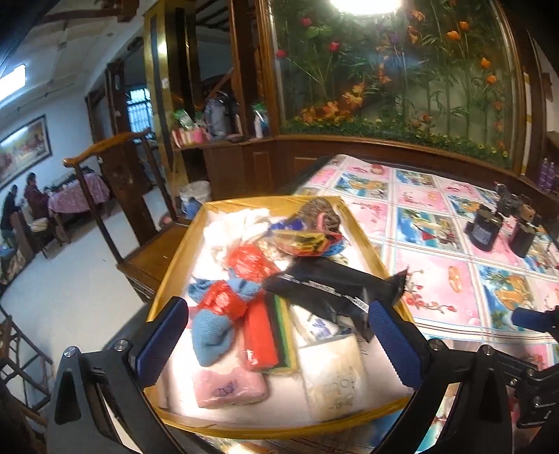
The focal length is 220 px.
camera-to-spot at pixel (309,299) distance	0.18 metres
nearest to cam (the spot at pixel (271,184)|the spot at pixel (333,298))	the spot at pixel (333,298)
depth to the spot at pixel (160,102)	1.62 metres
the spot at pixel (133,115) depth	3.02 metres
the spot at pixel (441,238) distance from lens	0.30 metres
